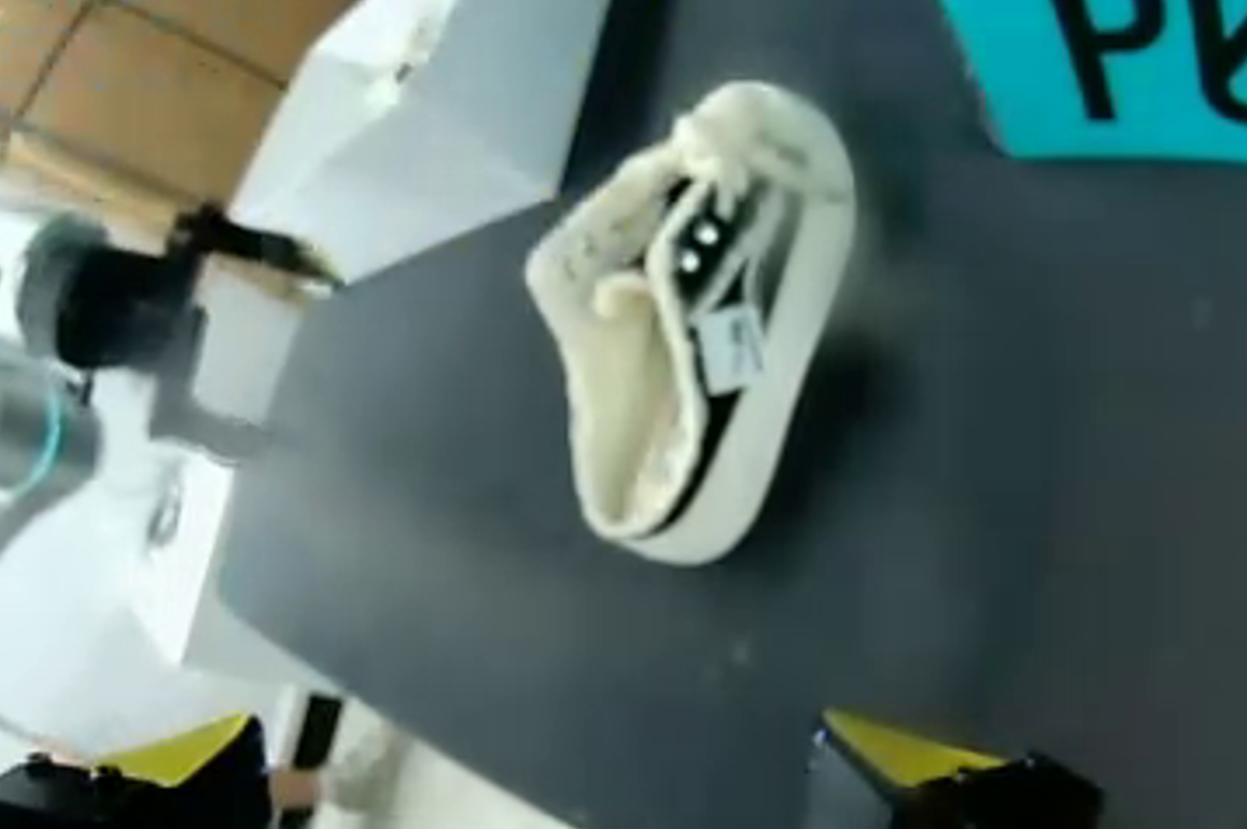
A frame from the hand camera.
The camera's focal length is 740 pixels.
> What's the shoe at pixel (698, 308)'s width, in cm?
14.5
